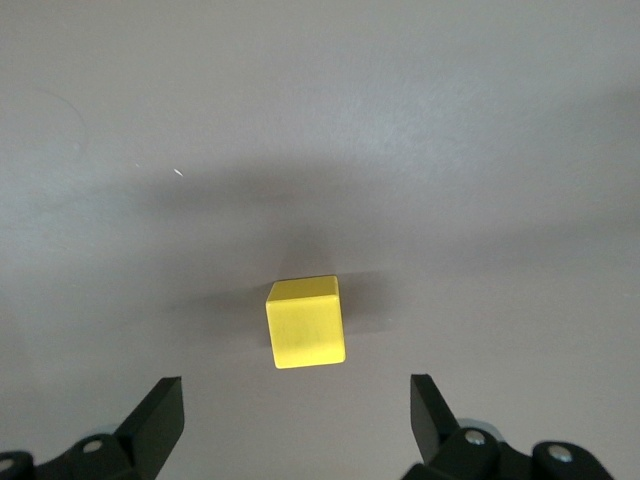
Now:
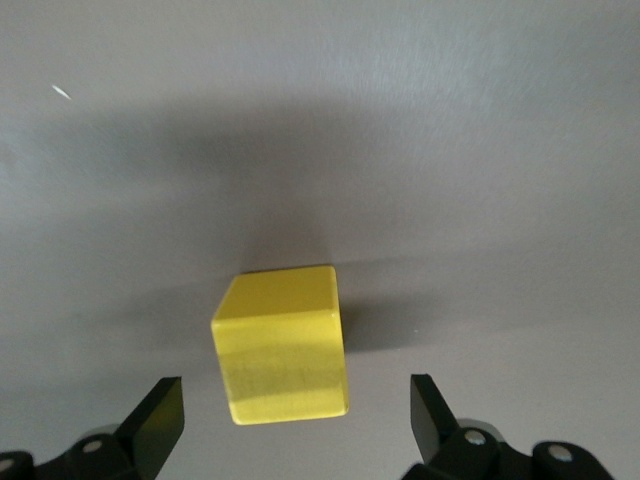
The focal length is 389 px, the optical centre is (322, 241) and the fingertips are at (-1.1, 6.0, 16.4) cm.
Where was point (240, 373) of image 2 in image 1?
[281, 334]
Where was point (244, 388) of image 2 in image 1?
[283, 343]
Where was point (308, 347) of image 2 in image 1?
[321, 317]
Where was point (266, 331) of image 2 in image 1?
[297, 307]
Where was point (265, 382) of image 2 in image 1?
[295, 339]
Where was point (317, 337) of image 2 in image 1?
[326, 311]
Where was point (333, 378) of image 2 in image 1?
[336, 337]
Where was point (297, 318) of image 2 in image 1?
[315, 300]
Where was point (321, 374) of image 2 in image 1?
[329, 334]
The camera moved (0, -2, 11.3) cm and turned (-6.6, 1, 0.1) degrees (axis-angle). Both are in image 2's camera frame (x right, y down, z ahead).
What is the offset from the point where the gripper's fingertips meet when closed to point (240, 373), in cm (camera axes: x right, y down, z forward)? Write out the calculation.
Match in image 1: (281, 334)
Lens distortion: small
Corrected for the turn = (281, 334) rotated by (6.6, -1, -0.1) degrees = (275, 288)
Shift in y = 288 − 373 = -85 px
Pixels from centre = 288 − 241 = 47 px
Depth = (focal length × move down − pixels from centre × move ahead) / shift = (389 × (-2) − 47 × 11.3) / (-85) = (-778 − 531.1) / (-85) = -1309.1 / (-85) = 15.4 cm
Right of the camera = (x − centre x) × depth / focal length = (240 − 322) × 15.4 / 389 = -3.2 cm
Down from the camera = (y − centre y) × depth / focal length = (373 − 241) × 15.4 / 389 = 5.2 cm
From the fingertips = (right, down, depth) − fingertips = (-3.2, 5.2, 15.4) − (-1.1, 6.0, 16.4) = (-2.1, -0.8, -1.0) cm
Between the fingers? maybe
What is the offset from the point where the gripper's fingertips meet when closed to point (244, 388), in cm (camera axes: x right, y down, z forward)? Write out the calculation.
Match in image 1: (283, 343)
Lens distortion: small
Corrected for the turn = (283, 343) rotated by (6.6, -1, -0.1) degrees = (277, 297)
Shift in y = 297 − 388 = -91 px
Pixels from centre = 297 − 241 = 56 px
Depth = (focal length × move down − pixels from centre × move ahead) / shift = (389 × (-2) − 56 × 11.3) / (-91) = (-778 − 632.8) / (-91) = -1410.8 / (-91) = 15.5 cm
Right of the camera = (x − centre x) × depth / focal length = (244 − 322) × 15.5 / 389 = -3.1 cm
Down from the camera = (y − centre y) × depth / focal length = (388 − 241) × 15.5 / 389 = 5.9 cm
From the fingertips = (right, down, depth) − fingertips = (-3.1, 5.9, 15.5) − (-1.1, 6.0, 16.4) = (-2.0, -0.1, -0.9) cm
Between the fingers? maybe
